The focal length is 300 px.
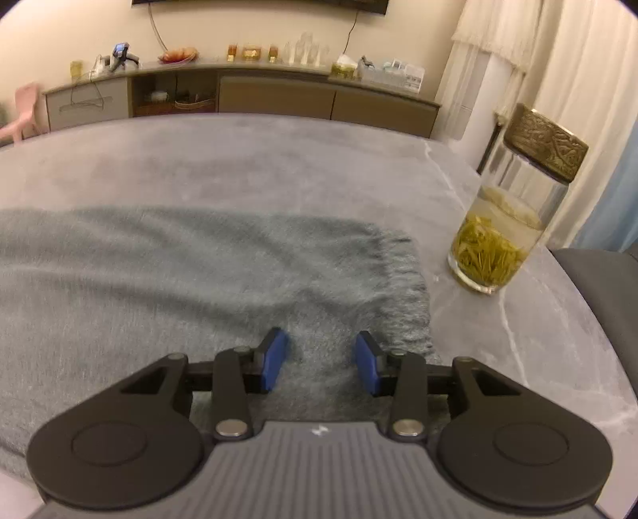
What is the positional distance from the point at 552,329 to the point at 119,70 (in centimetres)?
201.2

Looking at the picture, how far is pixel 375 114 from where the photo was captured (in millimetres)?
1487

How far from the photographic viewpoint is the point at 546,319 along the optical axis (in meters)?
0.233

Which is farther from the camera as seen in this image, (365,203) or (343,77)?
(343,77)

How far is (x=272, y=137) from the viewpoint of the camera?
43.2 centimetres

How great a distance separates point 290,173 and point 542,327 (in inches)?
12.82

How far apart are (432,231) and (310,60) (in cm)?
165.0

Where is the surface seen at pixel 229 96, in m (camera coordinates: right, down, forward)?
(-0.477, -0.923, 1.284)

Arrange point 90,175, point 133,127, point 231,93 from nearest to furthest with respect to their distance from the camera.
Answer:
1. point 90,175
2. point 133,127
3. point 231,93

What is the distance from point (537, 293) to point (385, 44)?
6.372 feet

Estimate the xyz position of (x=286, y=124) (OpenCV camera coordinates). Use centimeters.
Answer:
(-6.5, -27.6, 49.3)

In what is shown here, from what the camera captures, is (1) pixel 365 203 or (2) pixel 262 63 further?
(2) pixel 262 63

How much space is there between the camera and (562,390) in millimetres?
177

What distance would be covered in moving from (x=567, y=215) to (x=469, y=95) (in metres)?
0.931

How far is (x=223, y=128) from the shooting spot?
1.451 feet

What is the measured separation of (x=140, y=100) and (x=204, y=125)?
133.9 centimetres

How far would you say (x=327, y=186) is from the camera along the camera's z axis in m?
0.333

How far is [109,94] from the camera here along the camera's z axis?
107.1 centimetres

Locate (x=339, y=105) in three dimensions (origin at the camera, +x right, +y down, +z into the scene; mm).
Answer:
(98, -919, 1425)

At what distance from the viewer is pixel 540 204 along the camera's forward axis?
17.2cm

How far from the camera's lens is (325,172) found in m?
0.360

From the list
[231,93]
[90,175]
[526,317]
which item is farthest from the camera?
[231,93]
